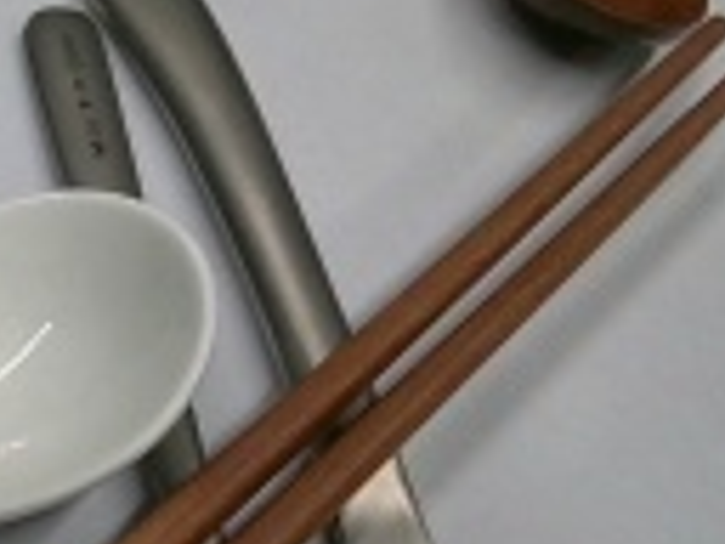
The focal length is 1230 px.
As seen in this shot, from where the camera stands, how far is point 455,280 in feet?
0.572

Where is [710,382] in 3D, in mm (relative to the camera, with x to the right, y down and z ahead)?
(50, 17, 194)

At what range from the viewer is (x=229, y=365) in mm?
171

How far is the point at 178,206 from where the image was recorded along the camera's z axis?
0.188 meters

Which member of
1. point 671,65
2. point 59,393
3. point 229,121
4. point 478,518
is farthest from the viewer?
point 671,65

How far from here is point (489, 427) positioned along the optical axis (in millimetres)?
176

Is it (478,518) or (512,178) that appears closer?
(478,518)

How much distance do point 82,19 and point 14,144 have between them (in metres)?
0.029

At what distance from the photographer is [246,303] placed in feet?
0.586

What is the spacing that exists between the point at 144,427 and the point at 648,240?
103 millimetres

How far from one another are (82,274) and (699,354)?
0.097m

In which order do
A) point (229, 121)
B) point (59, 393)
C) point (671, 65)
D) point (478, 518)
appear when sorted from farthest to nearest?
1. point (671, 65)
2. point (229, 121)
3. point (478, 518)
4. point (59, 393)

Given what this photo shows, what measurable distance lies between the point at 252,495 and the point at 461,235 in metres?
0.068

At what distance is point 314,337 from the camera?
0.171 metres

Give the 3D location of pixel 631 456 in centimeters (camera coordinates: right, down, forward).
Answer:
(3.7, 2.6, 18.0)

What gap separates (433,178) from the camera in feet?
0.679

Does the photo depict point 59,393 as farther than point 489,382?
No

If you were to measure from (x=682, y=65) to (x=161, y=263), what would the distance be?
0.114 m

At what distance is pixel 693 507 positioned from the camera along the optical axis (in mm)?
177

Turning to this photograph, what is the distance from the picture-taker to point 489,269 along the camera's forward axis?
0.180 meters

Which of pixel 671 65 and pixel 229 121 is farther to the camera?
pixel 671 65

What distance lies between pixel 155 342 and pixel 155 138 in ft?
0.191

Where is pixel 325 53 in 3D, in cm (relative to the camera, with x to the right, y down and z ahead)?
(-0.7, -3.8, 22.1)
